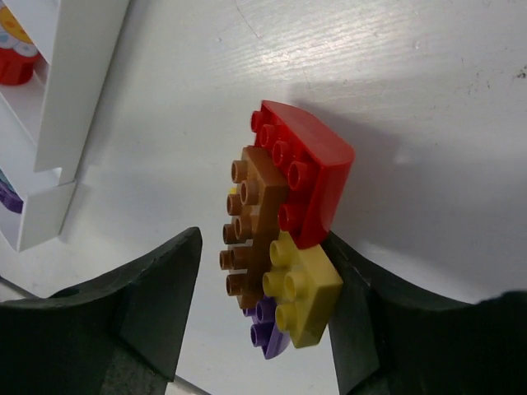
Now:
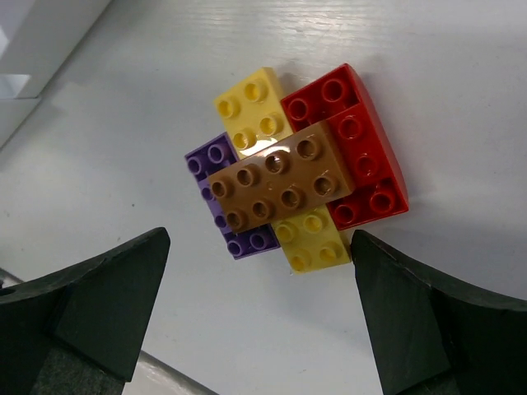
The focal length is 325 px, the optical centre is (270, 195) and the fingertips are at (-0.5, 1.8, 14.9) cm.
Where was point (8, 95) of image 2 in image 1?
[54, 182]
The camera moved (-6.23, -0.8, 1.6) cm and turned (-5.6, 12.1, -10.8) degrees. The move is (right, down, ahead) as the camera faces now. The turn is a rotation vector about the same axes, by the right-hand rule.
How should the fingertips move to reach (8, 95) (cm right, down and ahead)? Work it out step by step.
Same point in image 1: (54, 182)
Lens distortion: small
With the camera's turn undone = (54, 182) rotated by (5.6, -12.1, 10.8) degrees = (-56, 88)
Parallax in x = -56 - 8 = -64 px
Pixels from centre = -56 - 270 = -326 px
Depth = (focal length × move right - pixels from centre × move ahead) / parallax = (325 × (-6.23) - (-326) × 1.6) / (-64) = (-2024.75 - (-521.6)) / (-64) = -1503.15 / (-64) = 23.5 cm
Right of the camera ≈ -19.2 cm
Down from the camera ≈ -7.4 cm
From the fingertips = (right, down, depth) - fingertips = (-19.2, -7.4, 23.5) - (-0.5, 1.8, 14.9) = (-18.7, -9.2, 8.6) cm
Would closing now pinch that exact spot? no
